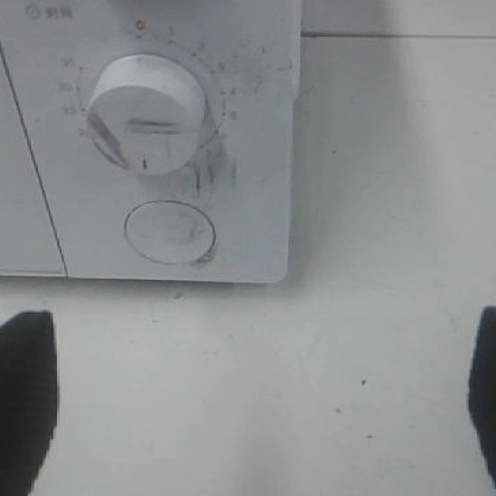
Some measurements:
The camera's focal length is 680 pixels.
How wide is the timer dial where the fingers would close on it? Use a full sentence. To grasp the timer dial, the gripper must open about 0.037m.
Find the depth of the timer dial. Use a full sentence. The image puts the timer dial at a depth of 0.215m.
